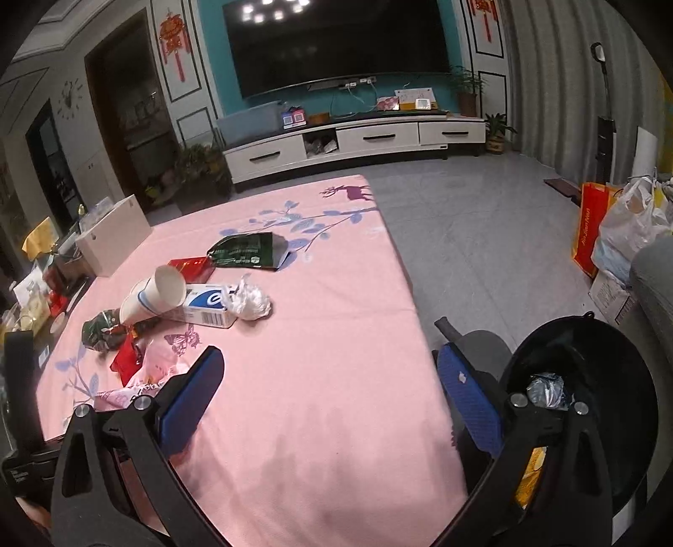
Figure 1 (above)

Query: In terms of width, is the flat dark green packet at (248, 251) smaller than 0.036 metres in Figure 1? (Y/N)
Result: N
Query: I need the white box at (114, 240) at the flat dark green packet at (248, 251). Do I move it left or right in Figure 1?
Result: right
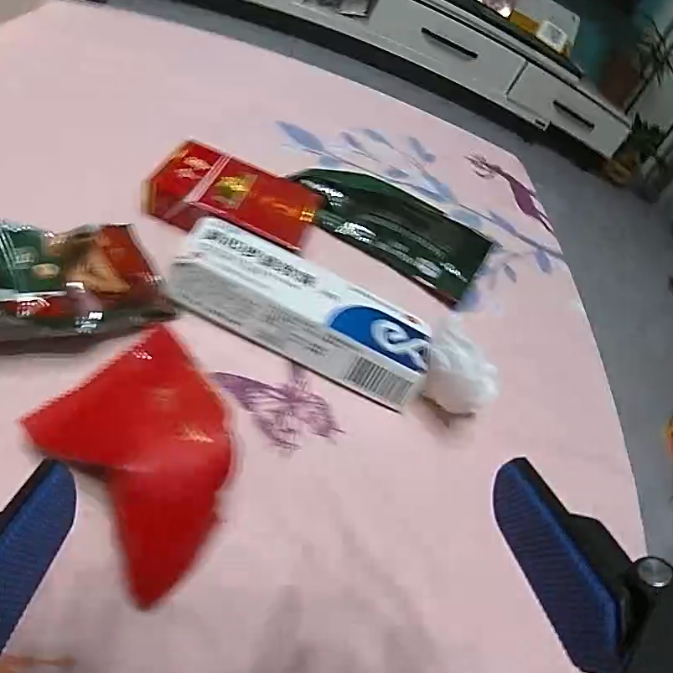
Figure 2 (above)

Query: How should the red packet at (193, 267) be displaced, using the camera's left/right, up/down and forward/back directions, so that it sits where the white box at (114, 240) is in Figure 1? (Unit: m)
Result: left by 0.309 metres, then up by 0.068 metres, then forward by 0.105 metres
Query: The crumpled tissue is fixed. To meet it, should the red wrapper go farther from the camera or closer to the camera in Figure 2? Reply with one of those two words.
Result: farther
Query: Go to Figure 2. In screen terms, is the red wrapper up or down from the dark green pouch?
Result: down
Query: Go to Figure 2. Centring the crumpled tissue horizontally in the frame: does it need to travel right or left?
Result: left
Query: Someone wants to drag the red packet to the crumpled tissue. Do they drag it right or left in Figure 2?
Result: right
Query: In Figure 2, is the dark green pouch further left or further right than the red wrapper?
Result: right
